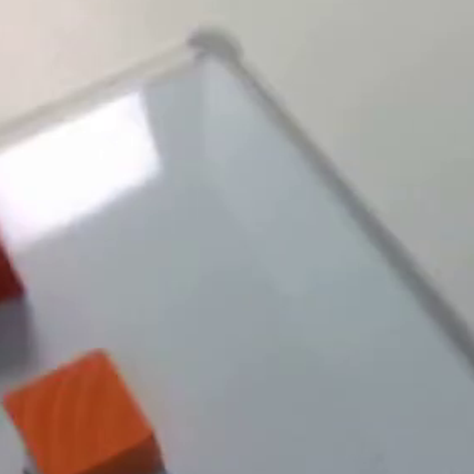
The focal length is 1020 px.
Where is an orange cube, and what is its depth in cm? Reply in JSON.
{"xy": [84, 429], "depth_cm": 42.2}
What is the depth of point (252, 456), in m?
0.478
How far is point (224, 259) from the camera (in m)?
0.518
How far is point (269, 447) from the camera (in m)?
0.481
